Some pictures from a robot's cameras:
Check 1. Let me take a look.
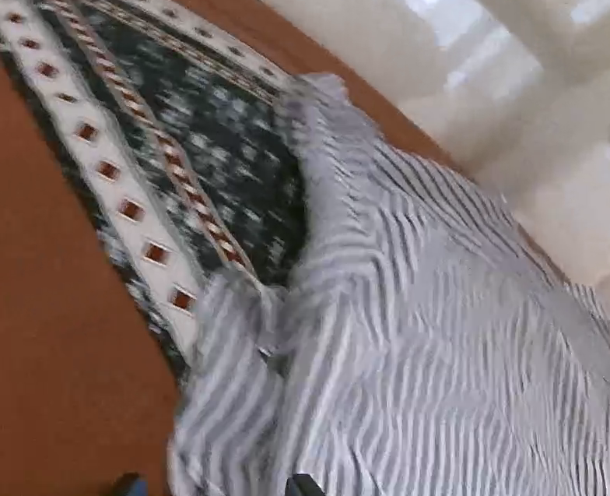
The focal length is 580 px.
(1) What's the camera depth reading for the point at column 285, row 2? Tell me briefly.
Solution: 45.4 cm.
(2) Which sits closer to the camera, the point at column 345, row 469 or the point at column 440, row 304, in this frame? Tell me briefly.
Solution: I'd say the point at column 345, row 469.
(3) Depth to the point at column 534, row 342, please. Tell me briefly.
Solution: Estimated at 35.6 cm.
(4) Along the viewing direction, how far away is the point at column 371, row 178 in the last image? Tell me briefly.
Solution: Roughly 32.0 cm.
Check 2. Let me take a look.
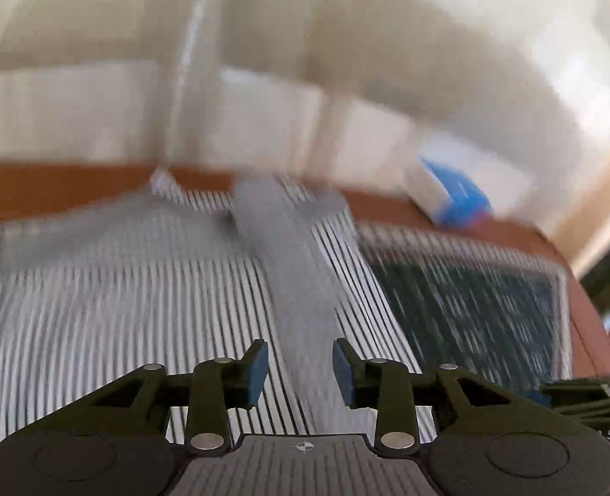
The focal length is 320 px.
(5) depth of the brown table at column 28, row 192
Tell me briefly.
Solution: I'd say 22.0 cm.
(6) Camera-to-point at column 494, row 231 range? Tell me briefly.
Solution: Its depth is about 51.9 cm.
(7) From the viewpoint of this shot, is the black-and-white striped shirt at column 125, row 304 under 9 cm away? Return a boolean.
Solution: False
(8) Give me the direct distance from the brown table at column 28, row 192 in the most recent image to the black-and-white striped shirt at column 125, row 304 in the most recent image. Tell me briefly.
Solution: Around 17.6 cm, point to point.
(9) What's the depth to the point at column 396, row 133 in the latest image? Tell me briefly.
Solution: Approximately 41.5 cm.
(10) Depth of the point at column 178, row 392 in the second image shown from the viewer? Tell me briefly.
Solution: Close to 8.2 cm.
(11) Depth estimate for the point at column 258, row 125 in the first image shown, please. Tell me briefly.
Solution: About 29.3 cm.
